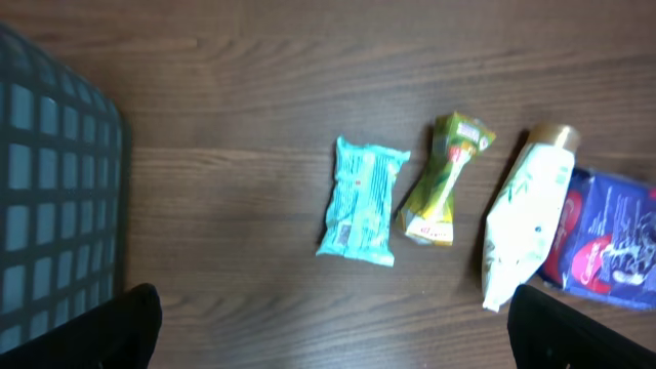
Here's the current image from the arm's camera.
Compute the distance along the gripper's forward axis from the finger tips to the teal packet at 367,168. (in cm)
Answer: 25.1
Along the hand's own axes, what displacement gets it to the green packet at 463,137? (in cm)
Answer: 12.9 to the right, then 2.7 down, then 23.5 forward
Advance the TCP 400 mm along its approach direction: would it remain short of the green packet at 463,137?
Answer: No
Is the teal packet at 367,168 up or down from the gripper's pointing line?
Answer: down
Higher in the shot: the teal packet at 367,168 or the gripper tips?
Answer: The teal packet at 367,168
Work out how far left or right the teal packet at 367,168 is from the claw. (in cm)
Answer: 4.0 to the right
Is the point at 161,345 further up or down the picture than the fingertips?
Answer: Down
